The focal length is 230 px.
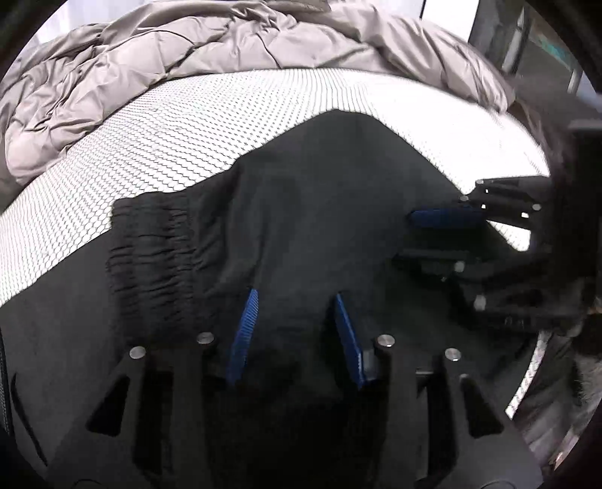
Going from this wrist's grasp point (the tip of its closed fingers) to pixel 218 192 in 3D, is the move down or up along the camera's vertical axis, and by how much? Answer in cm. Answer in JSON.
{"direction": "up", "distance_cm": 7.0}

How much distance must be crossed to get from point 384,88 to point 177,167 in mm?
459

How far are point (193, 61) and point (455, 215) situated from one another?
60.6cm

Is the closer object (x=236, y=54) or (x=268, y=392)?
(x=268, y=392)

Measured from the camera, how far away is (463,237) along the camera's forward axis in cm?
14.8

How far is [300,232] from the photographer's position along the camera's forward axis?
0.520 ft

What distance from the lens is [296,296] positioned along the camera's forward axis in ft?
0.440

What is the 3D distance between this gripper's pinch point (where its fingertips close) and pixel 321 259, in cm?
3.2

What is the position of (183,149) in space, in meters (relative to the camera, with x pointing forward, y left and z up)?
(0.234, 0.129, 0.103)

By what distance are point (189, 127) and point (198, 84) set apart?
0.216 meters

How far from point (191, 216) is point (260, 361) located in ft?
0.370

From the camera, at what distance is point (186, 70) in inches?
16.02

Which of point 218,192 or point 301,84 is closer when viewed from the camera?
point 218,192

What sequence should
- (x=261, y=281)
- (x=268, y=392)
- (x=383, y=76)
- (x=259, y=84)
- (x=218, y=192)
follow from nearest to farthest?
(x=268, y=392) < (x=261, y=281) < (x=218, y=192) < (x=259, y=84) < (x=383, y=76)

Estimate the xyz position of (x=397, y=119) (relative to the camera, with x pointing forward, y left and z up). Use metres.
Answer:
(0.308, -0.164, 0.186)

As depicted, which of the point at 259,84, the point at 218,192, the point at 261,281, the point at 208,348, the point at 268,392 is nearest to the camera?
the point at 208,348

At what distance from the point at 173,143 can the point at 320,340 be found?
268 millimetres

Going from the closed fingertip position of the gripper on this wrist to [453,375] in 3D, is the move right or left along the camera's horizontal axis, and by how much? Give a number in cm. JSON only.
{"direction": "right", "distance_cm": 5.3}

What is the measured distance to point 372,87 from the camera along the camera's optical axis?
1.312ft

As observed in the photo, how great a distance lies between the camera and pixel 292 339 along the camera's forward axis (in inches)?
4.67

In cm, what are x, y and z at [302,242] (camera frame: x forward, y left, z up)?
(15.5, -0.6, -0.3)

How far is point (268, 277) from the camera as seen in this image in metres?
0.140

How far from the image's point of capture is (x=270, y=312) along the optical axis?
0.127m

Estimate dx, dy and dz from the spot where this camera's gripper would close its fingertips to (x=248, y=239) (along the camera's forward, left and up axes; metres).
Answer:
(0.025, 0.031, 0.033)

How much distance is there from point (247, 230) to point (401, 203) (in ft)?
0.389

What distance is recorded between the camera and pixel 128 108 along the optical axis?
0.346 meters

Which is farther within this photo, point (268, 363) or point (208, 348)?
point (268, 363)
